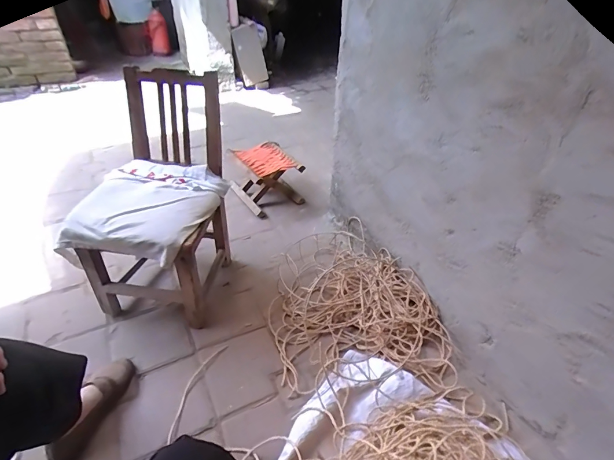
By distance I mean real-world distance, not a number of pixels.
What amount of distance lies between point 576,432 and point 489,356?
0.207 m

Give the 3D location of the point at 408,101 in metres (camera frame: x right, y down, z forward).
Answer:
(0.255, -0.322, 0.892)

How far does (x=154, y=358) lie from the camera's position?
3.063 ft

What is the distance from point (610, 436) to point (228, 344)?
2.800 feet

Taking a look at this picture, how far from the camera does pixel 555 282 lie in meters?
0.685

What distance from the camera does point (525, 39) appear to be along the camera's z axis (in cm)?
60.5

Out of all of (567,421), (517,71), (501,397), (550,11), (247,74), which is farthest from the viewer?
(247,74)

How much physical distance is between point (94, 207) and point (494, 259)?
987mm

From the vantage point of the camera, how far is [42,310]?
104.7 cm

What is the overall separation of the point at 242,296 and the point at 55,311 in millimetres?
544

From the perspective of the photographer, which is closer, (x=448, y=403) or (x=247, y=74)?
(x=448, y=403)

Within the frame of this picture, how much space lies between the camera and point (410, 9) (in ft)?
2.682

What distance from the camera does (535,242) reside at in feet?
2.285

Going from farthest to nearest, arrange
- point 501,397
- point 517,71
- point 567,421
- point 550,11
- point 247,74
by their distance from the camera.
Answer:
point 247,74 → point 501,397 → point 567,421 → point 517,71 → point 550,11

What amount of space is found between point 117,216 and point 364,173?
0.719m

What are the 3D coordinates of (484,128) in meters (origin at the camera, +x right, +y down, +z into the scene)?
(0.359, -0.206, 0.724)

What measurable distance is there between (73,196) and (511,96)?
159.9 cm

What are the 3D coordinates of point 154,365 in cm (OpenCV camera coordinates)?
(-39.3, 35.0, 92.0)

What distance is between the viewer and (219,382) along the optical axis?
2.937ft

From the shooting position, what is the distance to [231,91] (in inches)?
103.20

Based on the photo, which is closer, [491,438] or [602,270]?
[602,270]

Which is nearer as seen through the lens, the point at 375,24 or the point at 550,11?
the point at 550,11

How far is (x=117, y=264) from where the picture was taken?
1.212 metres
